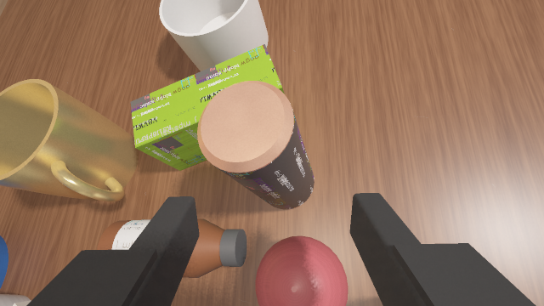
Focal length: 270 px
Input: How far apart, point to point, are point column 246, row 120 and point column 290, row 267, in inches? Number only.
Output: 4.0
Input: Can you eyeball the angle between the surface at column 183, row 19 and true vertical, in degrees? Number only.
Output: 1
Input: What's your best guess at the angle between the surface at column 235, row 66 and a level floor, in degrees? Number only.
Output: 0
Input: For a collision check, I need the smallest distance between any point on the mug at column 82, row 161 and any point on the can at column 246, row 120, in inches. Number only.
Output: 4.9
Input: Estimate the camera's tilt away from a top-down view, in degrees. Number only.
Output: 24
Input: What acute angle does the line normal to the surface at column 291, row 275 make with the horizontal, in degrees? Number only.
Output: 78
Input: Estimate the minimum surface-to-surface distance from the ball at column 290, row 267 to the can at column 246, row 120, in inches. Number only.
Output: 1.0
